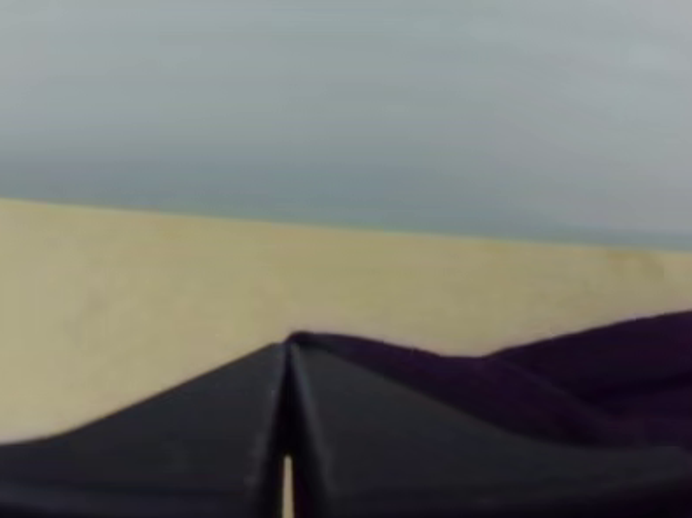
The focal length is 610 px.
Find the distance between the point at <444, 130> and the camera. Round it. 13 in
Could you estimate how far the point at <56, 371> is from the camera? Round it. 9 in
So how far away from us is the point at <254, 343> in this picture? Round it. 10 in
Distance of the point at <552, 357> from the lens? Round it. 11 in
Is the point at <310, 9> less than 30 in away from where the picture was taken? Yes
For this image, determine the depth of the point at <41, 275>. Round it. 11 in
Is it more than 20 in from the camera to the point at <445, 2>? No
